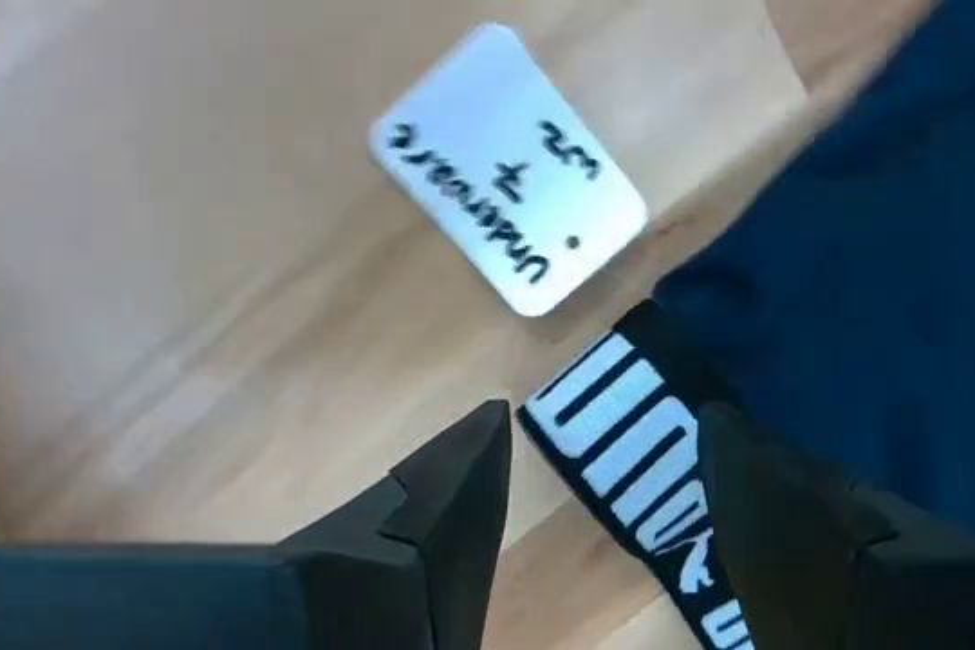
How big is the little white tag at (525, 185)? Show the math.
Physical span ≈ 5.2 cm
Endpoints: (426, 74), (598, 267)
Span in pixels = √((598 − 426)² + (267 − 74)²) = 259 px
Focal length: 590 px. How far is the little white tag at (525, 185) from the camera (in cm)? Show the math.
Distance from the camera = focal length × physical span / span in pixels = 590 × 5.2 / 259 = 11.8 cm
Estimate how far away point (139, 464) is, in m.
0.121
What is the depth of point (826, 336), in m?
0.147
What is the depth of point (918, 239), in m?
0.144
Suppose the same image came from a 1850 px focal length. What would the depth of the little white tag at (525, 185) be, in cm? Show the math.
Distance from the camera = focal length × physical span / span in pixels = 1850 × 5.2 / 259 = 37.1 cm
